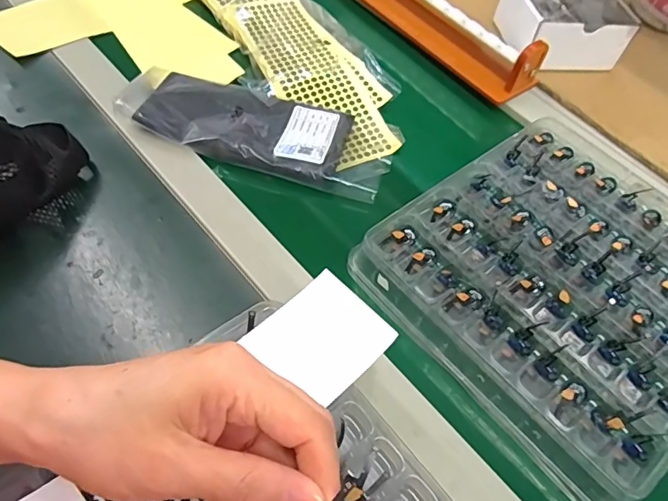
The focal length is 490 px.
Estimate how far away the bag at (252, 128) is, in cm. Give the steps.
Edge pixels: (122, 94), (386, 169)
Actual size ~ 26.1 cm
Size in pixels = sqrt((386 - 122)**2 + (169 - 94)**2) = 274 px
Distance from the camera = focal length * actual size / size in pixels = 490 * 26.1 / 274 = 46.7 cm
